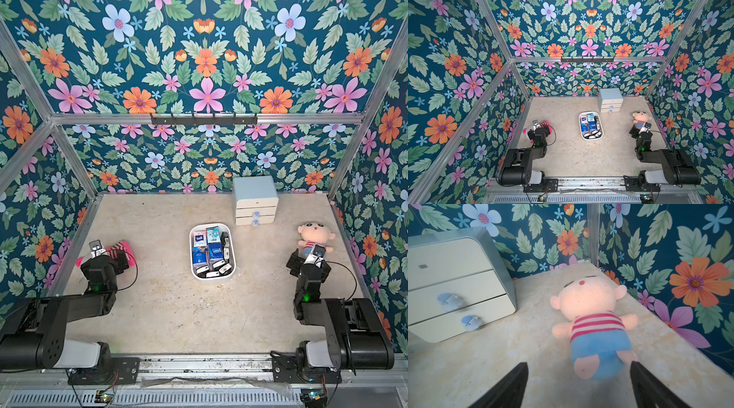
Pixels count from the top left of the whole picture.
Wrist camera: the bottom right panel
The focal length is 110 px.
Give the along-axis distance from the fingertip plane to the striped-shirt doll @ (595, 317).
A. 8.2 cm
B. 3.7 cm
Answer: A. 8.2 cm
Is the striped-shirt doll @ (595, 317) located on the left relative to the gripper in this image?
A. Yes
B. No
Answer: B. No
